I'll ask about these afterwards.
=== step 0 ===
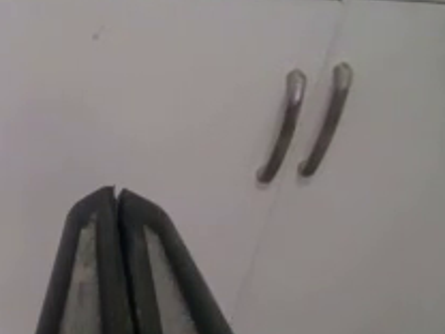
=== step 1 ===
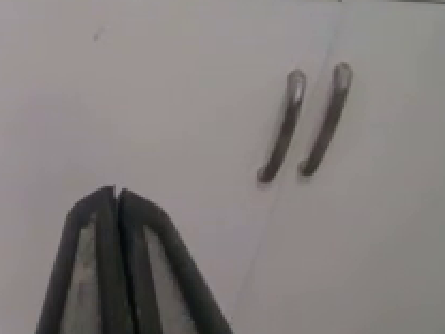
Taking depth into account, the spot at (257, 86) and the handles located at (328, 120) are 0.073 meters apart.
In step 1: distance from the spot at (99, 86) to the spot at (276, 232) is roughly 0.240 meters
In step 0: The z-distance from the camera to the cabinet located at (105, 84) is 0.525 meters.
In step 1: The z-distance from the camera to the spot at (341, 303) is 0.770 meters.
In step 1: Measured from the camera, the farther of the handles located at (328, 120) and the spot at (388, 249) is the spot at (388, 249).
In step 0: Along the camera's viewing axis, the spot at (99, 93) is 0.528 meters out.
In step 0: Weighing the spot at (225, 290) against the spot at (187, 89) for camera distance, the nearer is the spot at (187, 89).
